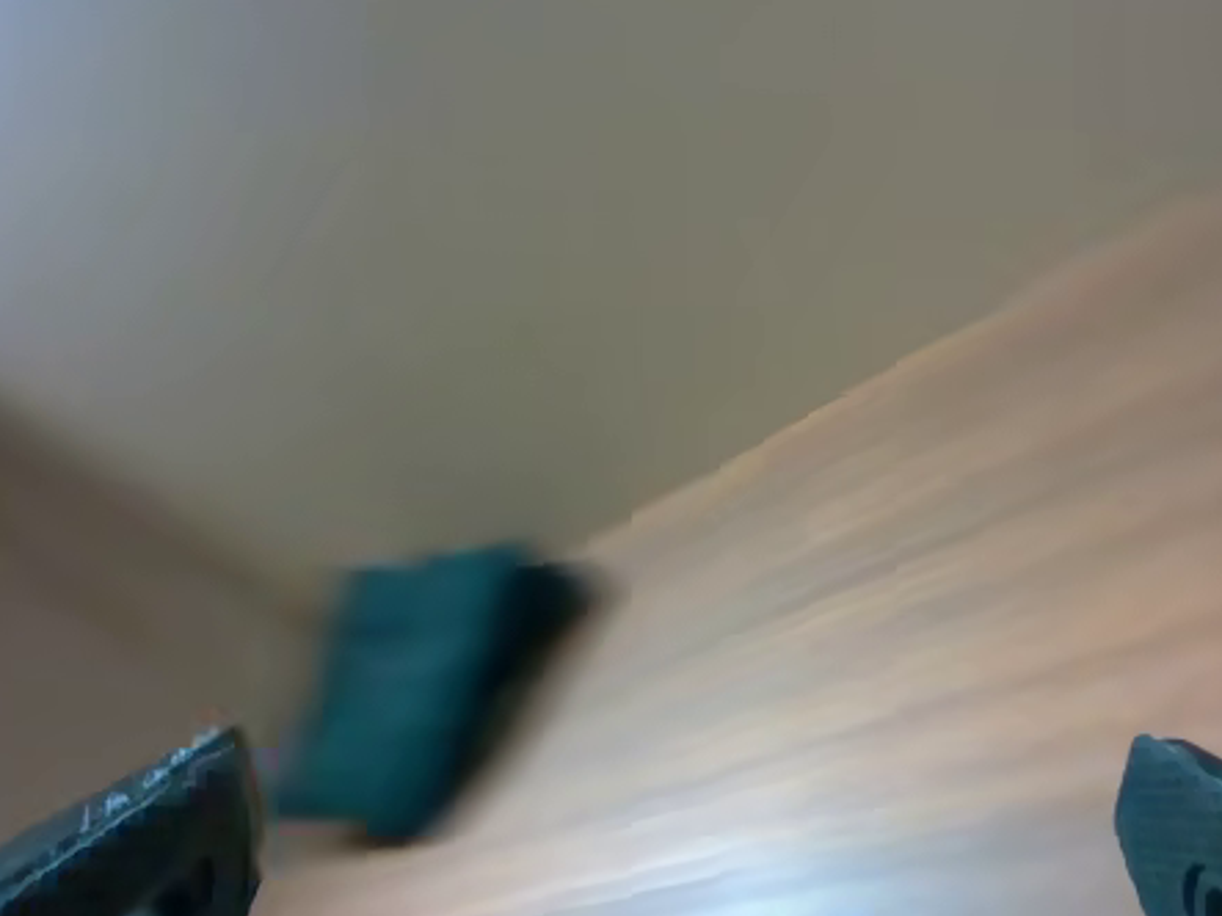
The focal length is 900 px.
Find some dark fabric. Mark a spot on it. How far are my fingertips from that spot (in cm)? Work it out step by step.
Where the fingertips would meet: pixel (708, 776), depth ≈ 9.5 cm
Dark fabric: pixel (448, 630), depth ≈ 67.1 cm
Forward = object depth - fingertip depth = 67.1 - 9.5 = 57.6 cm
Right of the fingertips ≈ -19.7 cm
Down from the fingertips ≈ 10.2 cm
Distance = √(forward² + right² + down²) = √(57.6² + (-19.7)² + 10.2²) = 61.7 cm
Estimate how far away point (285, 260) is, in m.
0.72
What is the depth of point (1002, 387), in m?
0.51
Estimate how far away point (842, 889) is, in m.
0.33
